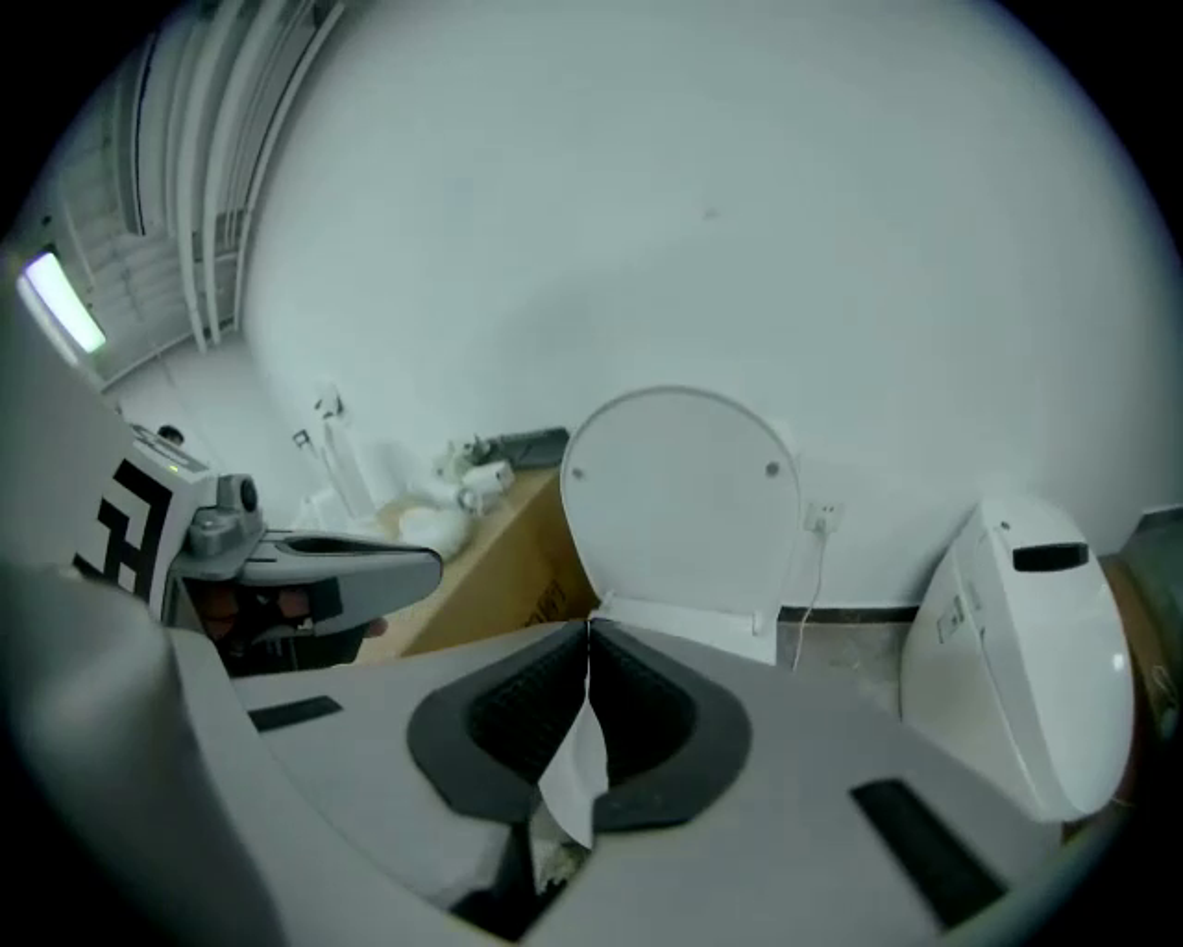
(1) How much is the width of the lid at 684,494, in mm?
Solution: Close to 360mm.
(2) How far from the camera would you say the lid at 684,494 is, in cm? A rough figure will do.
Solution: The camera is 39cm from the lid at 684,494.
